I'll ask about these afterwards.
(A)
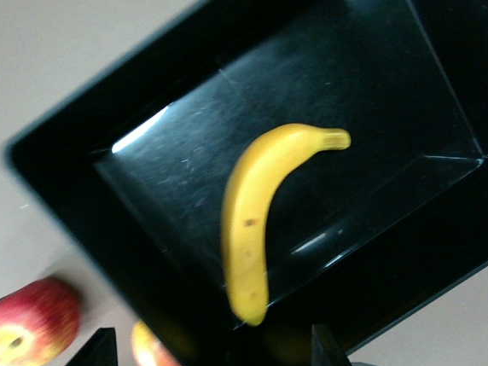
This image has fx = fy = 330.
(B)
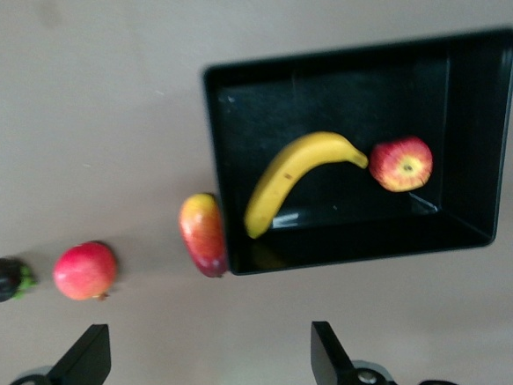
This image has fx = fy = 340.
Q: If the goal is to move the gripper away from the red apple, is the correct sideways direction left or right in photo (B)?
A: left
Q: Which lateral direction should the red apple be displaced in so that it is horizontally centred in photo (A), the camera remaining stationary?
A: right
